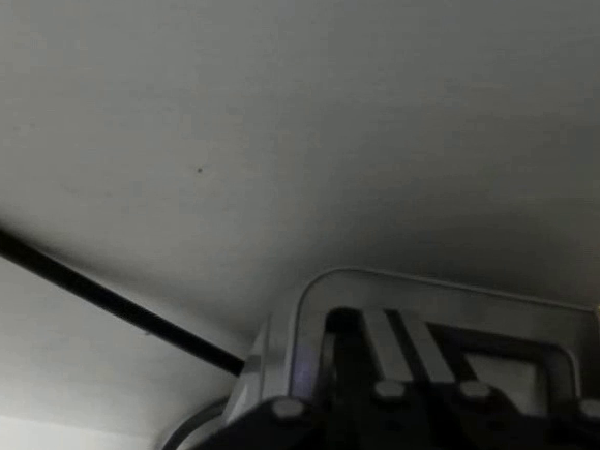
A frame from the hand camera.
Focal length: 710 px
distance camera pixel (416, 419)
Measure in centimetres.
Answer: roughly 12 cm
Give an estimate of the distance between pixel (161, 175) and pixel (277, 6). Measure in centimetres.
Answer: roughly 6 cm
What's the depth of pixel (107, 42) in this frame? Measure in centimetres.
Answer: roughly 13 cm
How far is pixel (394, 54) from where the picture was taken? Measure in centimetres.
Answer: roughly 13 cm
Where along the depth axis is pixel (122, 275), counting from the camera? Measure in centimetres.
Answer: roughly 22 cm
how far is pixel (416, 419) from pixel (394, 54) in real life
Measure in centimetres.
Answer: roughly 6 cm
farther from camera: pixel (161, 175) than pixel (379, 363)? (Y/N)
Answer: Y
How far back from the lens is pixel (277, 6)? Measure in centimetres.
Answer: roughly 12 cm
